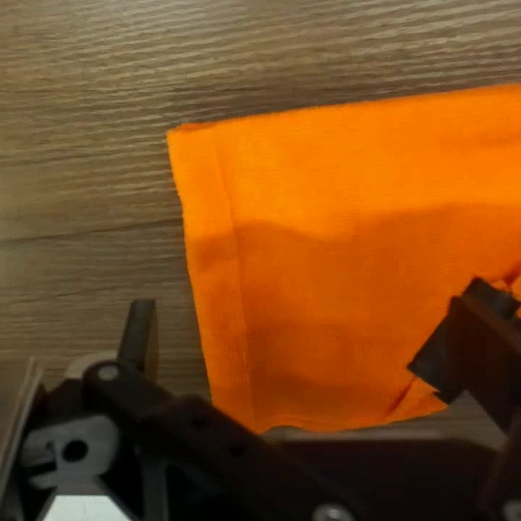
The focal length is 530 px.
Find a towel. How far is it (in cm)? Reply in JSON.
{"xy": [364, 203], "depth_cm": 21.7}
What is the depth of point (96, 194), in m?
0.244
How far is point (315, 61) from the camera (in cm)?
21.5
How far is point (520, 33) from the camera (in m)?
0.204
